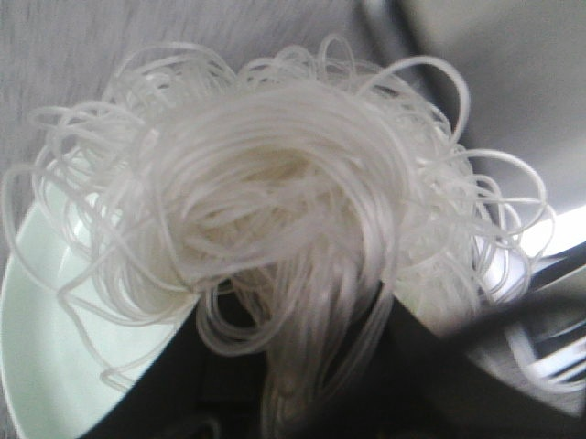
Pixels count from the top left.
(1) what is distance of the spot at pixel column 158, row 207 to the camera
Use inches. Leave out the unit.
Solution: 4.7
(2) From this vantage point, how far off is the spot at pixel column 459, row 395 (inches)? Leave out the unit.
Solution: 2.6
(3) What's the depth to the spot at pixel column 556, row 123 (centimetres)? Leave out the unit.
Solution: 18.9
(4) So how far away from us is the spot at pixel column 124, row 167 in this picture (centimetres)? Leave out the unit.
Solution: 16.2
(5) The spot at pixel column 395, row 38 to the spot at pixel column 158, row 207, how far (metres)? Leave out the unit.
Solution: 0.138
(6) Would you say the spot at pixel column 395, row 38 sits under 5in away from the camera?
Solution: Nope
